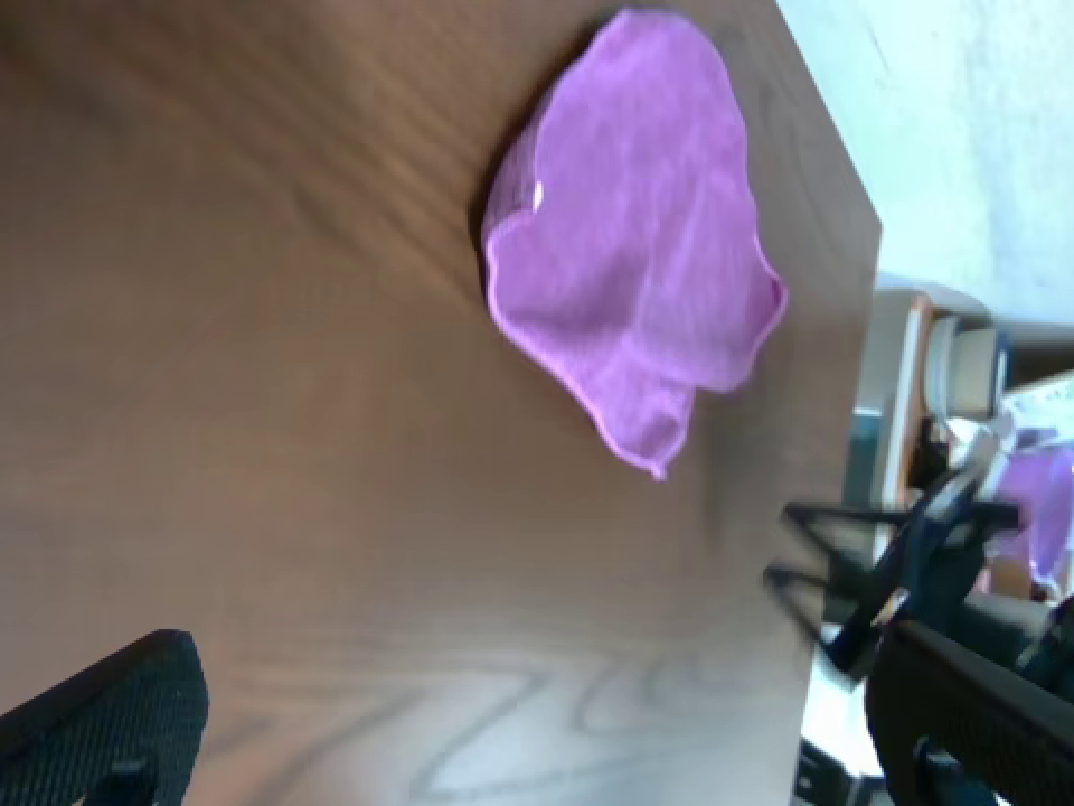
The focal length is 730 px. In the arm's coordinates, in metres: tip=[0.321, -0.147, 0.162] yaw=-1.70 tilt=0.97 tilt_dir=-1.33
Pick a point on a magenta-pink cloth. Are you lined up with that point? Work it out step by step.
Magenta-pink cloth: pixel (634, 280)
Going straight down, the gripper lands at: (9, 466)
Error right in the picture ≈ 0.310 m
Error up in the picture ≈ 0.054 m
Picture right, in the arm's axes = (cos(yaw), sin(yaw)) = (cos(-1.70), sin(-1.70)) = (-0.129, -0.992)
Picture up, in the arm's axes = (-sin(yaw), cos(yaw)) = (0.992, -0.129)
Move = error right × picture right + error up × picture up = 0.310 × (-0.129, -0.992) + 0.054 × (0.992, -0.129) = (0.014, -0.314) m
Target = tip + move = (0.321, -0.147) + (0.014, -0.314) = (0.335, -0.461) m
Length of the move = √(0.014² + (-0.314)²) = 0.314 m
Lined up (within 0.02 m)? 0.314 ≥ 0.02, so no
